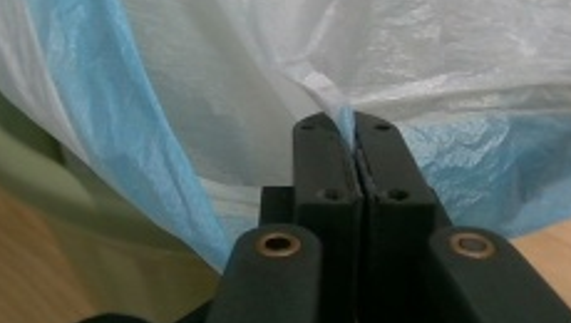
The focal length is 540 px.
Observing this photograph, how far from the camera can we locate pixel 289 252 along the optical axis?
70mm

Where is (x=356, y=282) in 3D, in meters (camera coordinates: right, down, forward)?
(0.011, 0.018, 0.082)

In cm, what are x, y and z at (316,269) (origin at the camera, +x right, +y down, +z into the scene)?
(0.4, 1.3, 6.6)

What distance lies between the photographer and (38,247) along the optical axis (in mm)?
353

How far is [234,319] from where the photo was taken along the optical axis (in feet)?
0.189

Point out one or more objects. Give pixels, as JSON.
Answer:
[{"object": "bin", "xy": [18, 157]}]

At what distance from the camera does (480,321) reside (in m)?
0.057

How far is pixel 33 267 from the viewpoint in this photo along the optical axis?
0.341 metres

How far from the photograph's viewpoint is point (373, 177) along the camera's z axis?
0.086 meters

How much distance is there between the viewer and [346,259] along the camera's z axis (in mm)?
80

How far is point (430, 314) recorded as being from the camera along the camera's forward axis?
0.234 feet
